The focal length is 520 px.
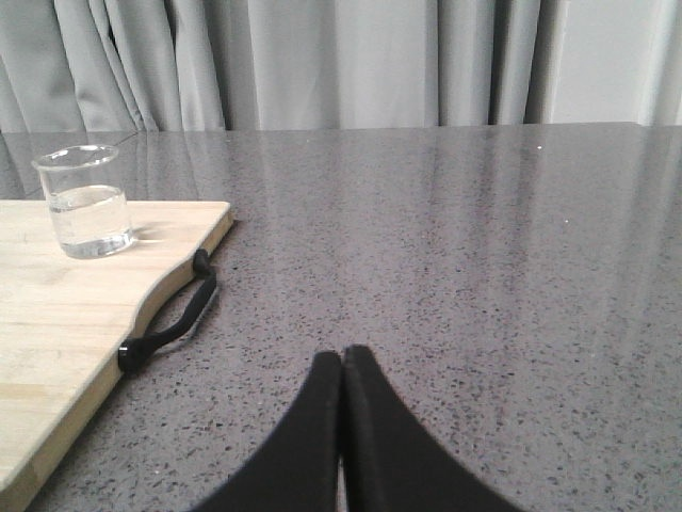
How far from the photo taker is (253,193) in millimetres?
493

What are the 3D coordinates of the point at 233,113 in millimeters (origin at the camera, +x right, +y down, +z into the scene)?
(-158, -187, 745)

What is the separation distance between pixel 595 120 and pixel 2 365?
718mm

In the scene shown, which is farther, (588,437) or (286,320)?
(286,320)

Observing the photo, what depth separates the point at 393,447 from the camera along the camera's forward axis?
7.7 cm

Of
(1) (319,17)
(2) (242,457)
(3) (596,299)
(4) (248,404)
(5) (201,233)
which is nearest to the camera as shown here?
(2) (242,457)

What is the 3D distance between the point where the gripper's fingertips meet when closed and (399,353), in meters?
0.149

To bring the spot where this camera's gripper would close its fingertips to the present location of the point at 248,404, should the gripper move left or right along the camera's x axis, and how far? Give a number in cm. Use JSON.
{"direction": "left", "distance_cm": 4.3}

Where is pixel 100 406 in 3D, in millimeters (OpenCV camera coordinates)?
(-108, 71, 232)

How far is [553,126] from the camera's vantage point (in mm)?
705

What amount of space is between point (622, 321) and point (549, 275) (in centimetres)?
5.7

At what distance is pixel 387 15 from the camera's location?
2.211 ft

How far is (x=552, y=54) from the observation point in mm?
685

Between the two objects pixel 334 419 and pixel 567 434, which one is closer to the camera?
pixel 334 419

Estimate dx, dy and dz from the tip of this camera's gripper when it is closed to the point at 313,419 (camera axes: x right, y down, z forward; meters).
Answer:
(-0.006, -0.004, -0.033)

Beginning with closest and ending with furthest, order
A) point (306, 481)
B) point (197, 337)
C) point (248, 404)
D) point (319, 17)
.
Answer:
point (306, 481)
point (248, 404)
point (197, 337)
point (319, 17)

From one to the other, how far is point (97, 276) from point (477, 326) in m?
0.219

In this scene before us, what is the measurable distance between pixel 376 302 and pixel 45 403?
17.2cm

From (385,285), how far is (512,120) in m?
0.489

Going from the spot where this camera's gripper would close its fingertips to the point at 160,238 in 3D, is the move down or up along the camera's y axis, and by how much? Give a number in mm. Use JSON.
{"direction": "up", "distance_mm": 36}

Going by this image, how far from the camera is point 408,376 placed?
0.246m

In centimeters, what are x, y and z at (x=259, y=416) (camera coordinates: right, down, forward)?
(-3.7, 7.3, 22.4)

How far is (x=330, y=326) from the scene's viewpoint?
0.934ft

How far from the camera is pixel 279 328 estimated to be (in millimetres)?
285

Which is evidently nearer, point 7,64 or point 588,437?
point 588,437

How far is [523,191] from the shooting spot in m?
0.479

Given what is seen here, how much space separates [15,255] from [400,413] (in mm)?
334
